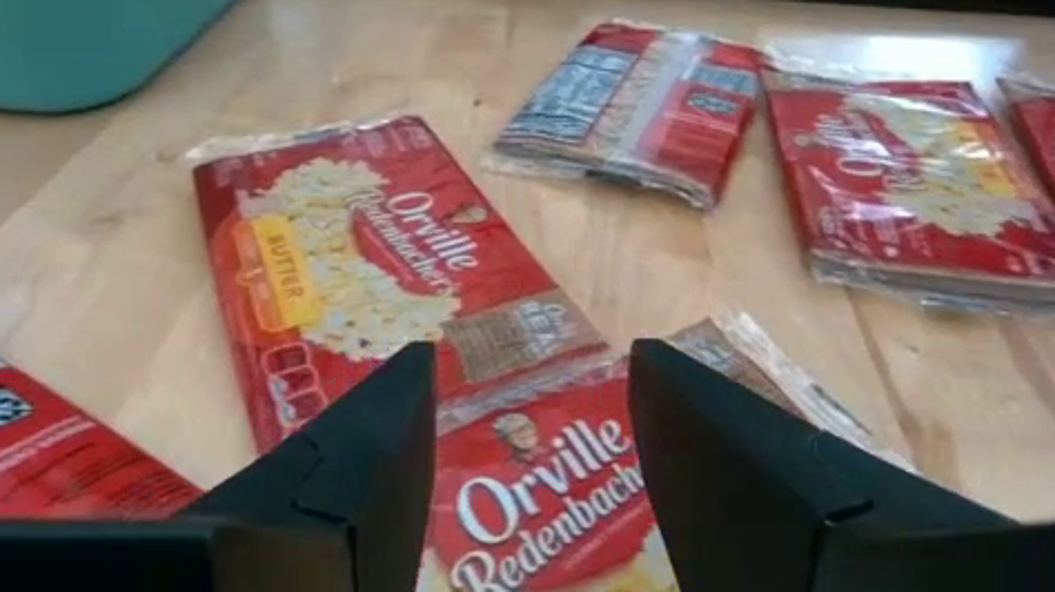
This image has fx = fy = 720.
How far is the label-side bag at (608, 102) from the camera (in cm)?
34.8
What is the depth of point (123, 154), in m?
0.332
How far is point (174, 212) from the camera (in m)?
0.298
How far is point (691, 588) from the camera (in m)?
0.084
